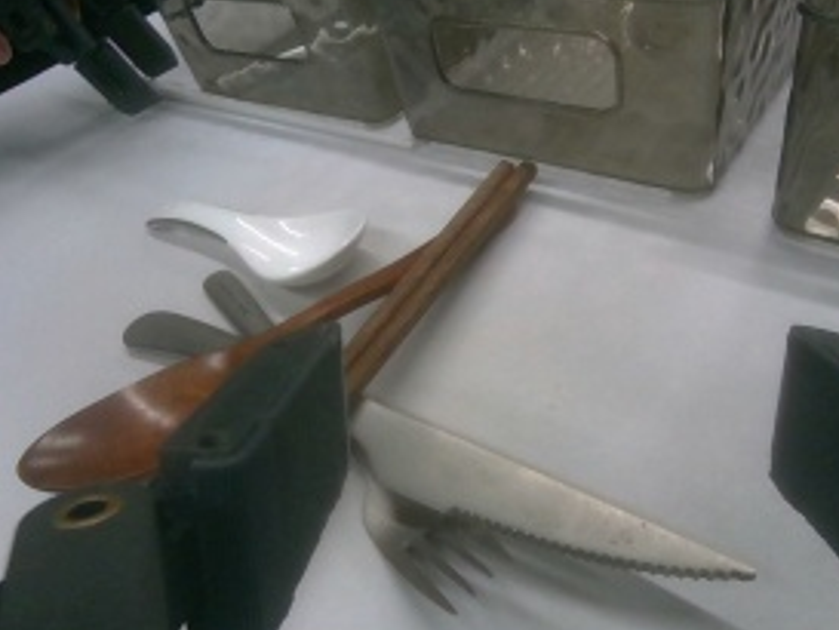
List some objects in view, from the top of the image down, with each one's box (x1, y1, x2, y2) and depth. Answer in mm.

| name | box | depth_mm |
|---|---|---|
| brown wooden chopstick | [344, 163, 535, 400] | 257 |
| brown wooden spoon | [18, 163, 535, 492] | 184 |
| white ceramic spoon | [148, 203, 366, 286] | 258 |
| silver fork | [123, 270, 507, 615] | 173 |
| silver serrated knife | [123, 310, 240, 356] | 248 |
| silver serrated knife | [353, 396, 756, 581] | 180 |

